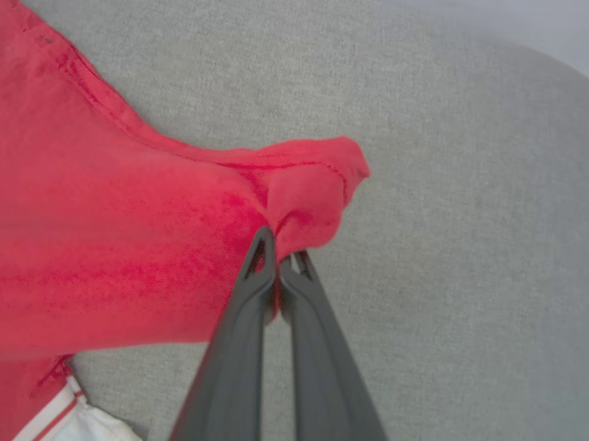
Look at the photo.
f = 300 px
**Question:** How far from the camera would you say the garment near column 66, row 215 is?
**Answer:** 0.186 m

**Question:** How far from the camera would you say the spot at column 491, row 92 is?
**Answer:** 0.258 m

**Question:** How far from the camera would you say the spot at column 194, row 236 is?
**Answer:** 0.192 m

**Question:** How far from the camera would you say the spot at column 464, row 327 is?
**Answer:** 0.230 m

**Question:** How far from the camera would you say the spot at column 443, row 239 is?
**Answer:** 0.231 m

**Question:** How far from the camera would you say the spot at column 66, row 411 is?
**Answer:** 0.181 m

